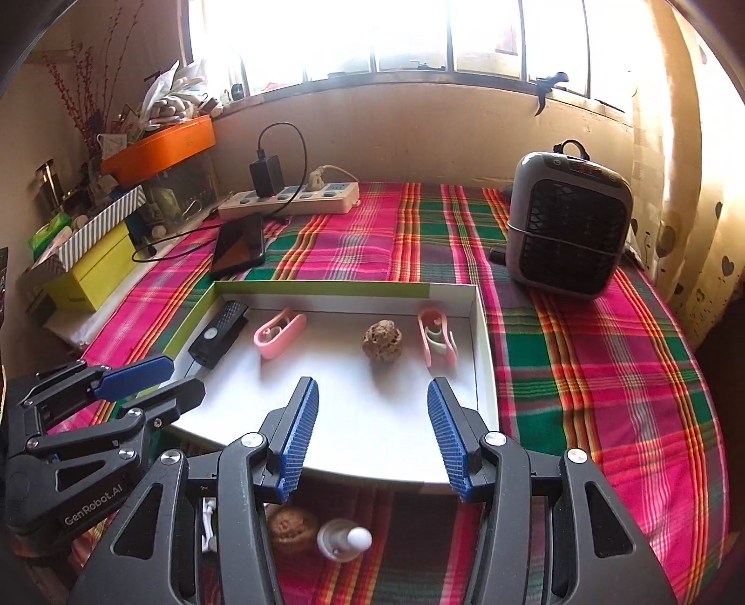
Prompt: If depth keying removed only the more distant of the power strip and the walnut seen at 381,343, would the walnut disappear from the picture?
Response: No

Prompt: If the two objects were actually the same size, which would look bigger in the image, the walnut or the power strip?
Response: The walnut

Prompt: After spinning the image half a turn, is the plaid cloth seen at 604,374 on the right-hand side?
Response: No

